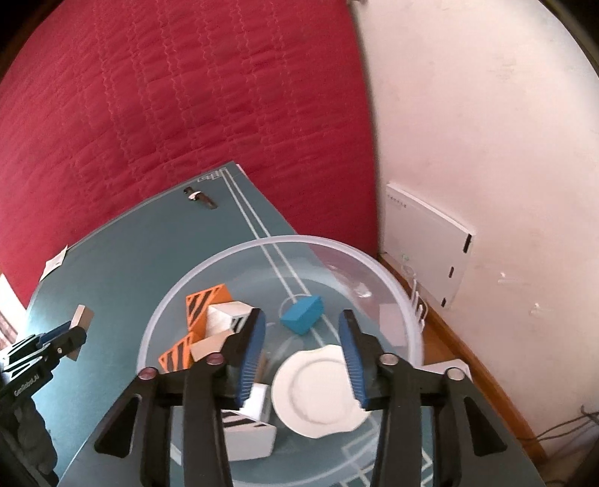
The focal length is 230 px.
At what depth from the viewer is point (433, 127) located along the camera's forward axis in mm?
515

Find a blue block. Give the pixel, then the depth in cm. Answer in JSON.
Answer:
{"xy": [302, 314], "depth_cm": 17.1}

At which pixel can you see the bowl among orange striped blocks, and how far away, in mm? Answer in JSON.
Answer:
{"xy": [315, 393], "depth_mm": 125}

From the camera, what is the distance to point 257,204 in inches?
15.01

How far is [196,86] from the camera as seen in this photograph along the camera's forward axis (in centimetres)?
47.8

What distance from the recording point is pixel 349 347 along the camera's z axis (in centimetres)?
9.3

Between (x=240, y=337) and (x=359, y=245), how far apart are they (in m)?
0.951

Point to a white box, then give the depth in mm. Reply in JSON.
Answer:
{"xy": [427, 251], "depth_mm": 724}

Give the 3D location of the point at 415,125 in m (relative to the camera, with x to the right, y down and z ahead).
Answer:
(0.352, -0.365, 0.577)

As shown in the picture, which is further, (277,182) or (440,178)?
(277,182)

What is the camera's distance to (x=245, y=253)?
237 mm

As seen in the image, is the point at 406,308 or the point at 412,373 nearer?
the point at 412,373

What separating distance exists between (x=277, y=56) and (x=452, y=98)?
49.0 cm

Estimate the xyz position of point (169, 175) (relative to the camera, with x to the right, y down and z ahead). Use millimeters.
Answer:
(-373, -199, 575)

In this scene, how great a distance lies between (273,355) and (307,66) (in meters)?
0.738

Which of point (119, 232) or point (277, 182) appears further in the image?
point (277, 182)

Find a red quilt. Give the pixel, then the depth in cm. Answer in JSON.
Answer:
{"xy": [168, 112], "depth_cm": 48.4}

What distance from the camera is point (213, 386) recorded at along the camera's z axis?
61 mm

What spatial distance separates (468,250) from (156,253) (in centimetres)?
75.3

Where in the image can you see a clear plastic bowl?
[390,285]

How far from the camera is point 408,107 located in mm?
567

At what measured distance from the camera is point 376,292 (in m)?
0.182
